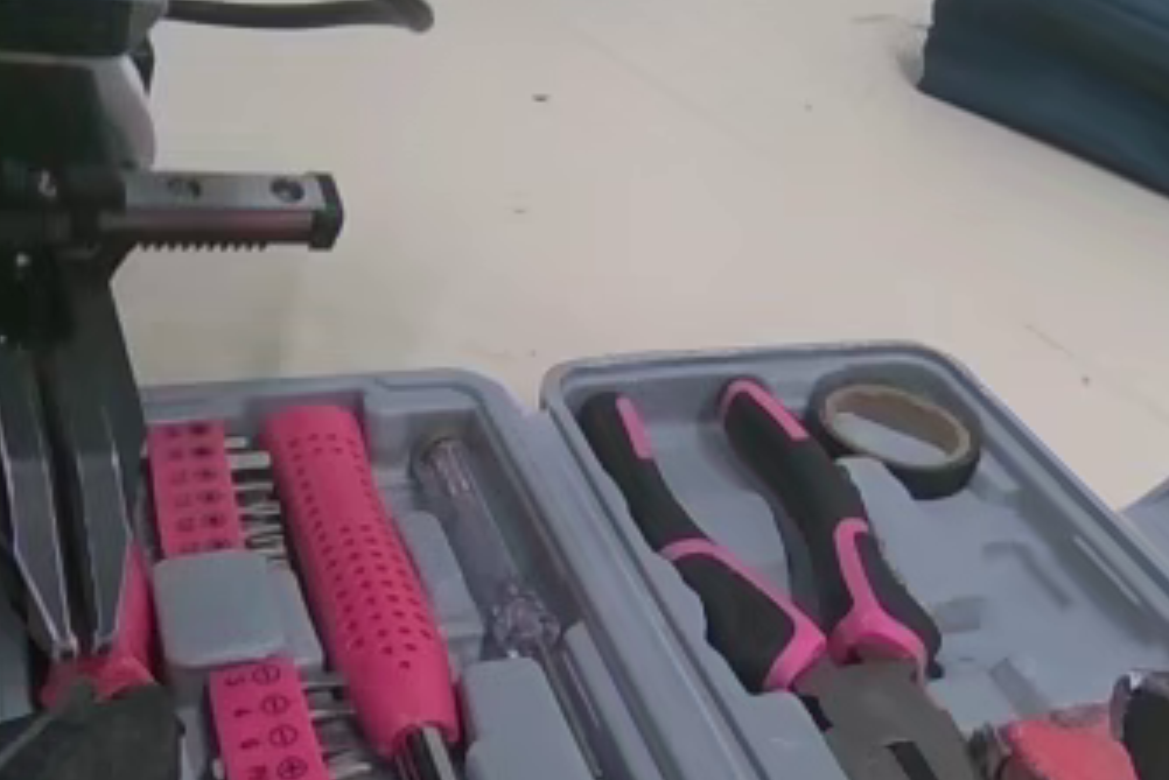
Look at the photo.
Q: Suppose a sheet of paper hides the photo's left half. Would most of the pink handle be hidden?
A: yes
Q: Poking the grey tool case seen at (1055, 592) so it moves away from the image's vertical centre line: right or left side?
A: left
